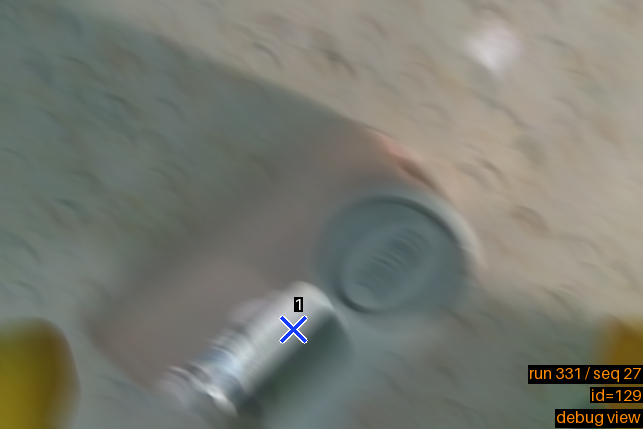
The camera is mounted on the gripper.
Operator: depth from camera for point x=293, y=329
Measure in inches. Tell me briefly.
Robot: Estimated at 3.9 inches.
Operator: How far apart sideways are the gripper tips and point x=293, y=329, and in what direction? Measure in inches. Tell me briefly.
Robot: 0.3 inches left, approximately.
